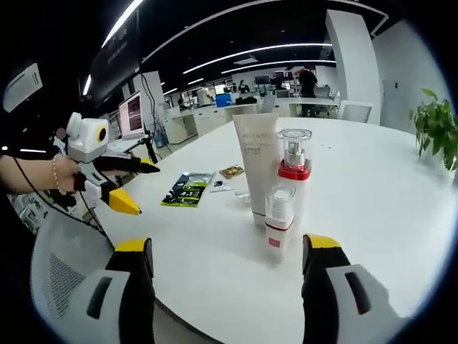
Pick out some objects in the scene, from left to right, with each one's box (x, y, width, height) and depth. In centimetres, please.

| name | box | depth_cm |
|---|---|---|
| computer monitor | [119, 91, 26, 47] | 68.4 |
| black and green packet | [161, 172, 52, 35] | 40.1 |
| blue box | [215, 93, 17, 15] | 276.0 |
| gold snack packet | [220, 166, 24, 13] | 45.2 |
| white squeeze tube | [233, 113, 45, 116] | 17.9 |
| computer monitor | [255, 76, 16, 9] | 466.0 |
| white chair | [260, 95, 16, 18] | 203.1 |
| red and white bottle | [265, 186, 31, 73] | 14.3 |
| computer monitor | [275, 71, 18, 10] | 412.2 |
| red and white bottle | [278, 129, 34, 107] | 15.7 |
| white chair | [314, 87, 17, 12] | 283.0 |

